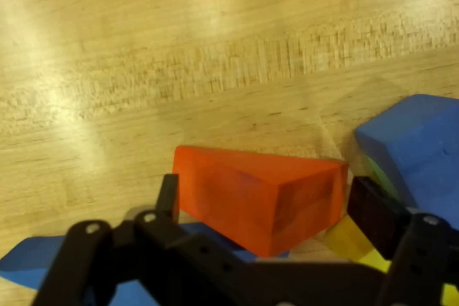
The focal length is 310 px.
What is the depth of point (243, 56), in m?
0.175
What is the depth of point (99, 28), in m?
0.175
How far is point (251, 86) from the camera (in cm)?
17.9
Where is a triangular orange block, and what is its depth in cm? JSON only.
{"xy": [229, 195], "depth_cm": 16.1}
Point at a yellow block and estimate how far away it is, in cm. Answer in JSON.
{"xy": [349, 239], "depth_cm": 17.2}
